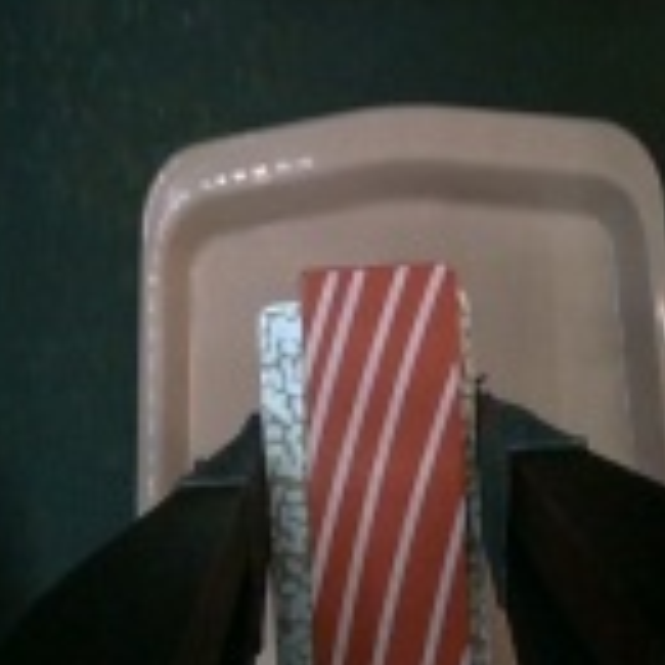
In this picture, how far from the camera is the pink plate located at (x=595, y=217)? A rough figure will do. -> The camera depth at the pink plate located at (x=595, y=217) is 0.23m.
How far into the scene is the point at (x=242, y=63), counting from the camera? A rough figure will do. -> The point at (x=242, y=63) sits 0.24m from the camera.
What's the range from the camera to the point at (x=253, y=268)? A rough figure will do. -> The point at (x=253, y=268) lies at roughly 0.24m from the camera.
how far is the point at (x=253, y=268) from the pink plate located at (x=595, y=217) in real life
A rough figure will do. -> The pink plate located at (x=595, y=217) and the point at (x=253, y=268) are 0.10m apart.
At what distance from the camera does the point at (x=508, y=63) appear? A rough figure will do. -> The range from the camera to the point at (x=508, y=63) is 0.24m.
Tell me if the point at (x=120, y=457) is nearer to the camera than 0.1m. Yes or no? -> No.
